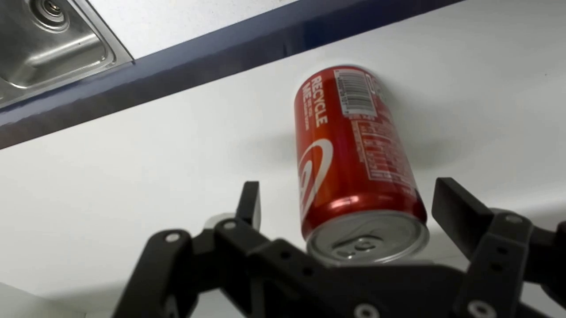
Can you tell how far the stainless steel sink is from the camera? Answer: 990 mm
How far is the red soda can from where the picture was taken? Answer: 126 mm
